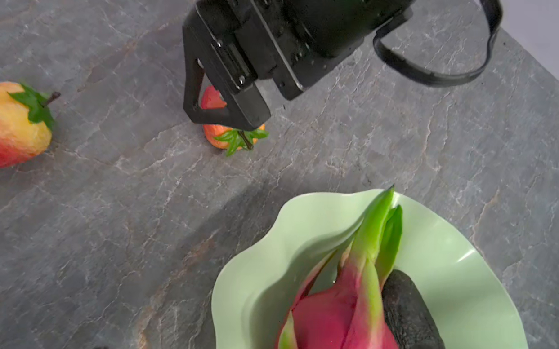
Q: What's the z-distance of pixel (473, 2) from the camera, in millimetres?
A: 494 mm
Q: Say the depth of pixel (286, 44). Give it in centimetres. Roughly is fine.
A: 17 cm
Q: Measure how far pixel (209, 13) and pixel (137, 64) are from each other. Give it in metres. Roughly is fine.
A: 0.18 m
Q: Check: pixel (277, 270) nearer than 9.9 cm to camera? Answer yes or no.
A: no
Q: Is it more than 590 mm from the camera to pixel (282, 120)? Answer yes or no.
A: no
